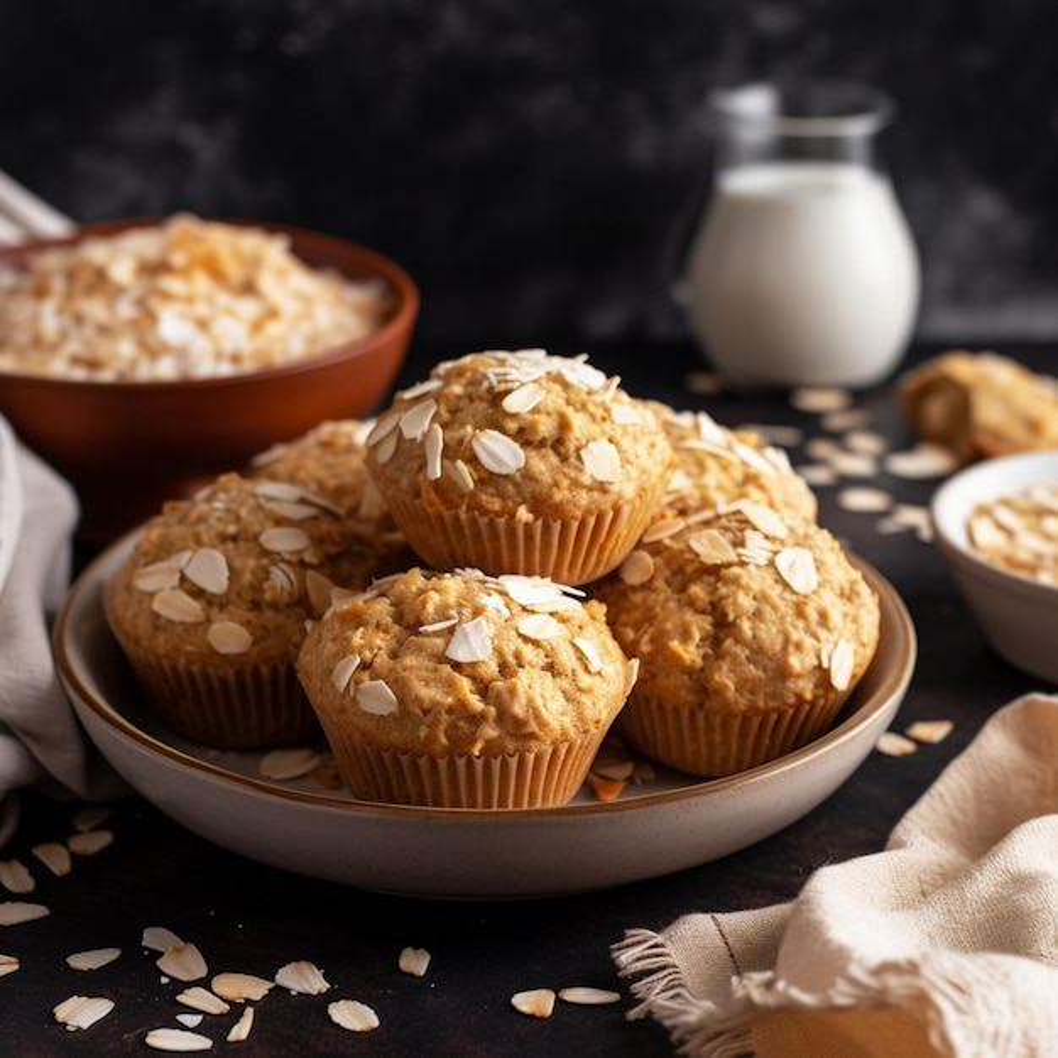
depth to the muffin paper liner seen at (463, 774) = 55.6 centimetres
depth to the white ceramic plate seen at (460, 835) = 54.2 centimetres
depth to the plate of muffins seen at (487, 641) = 55.9 centimetres
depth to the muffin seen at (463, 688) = 55.2 centimetres
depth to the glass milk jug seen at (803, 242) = 89.4 centimetres
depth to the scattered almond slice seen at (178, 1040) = 53.1 centimetres
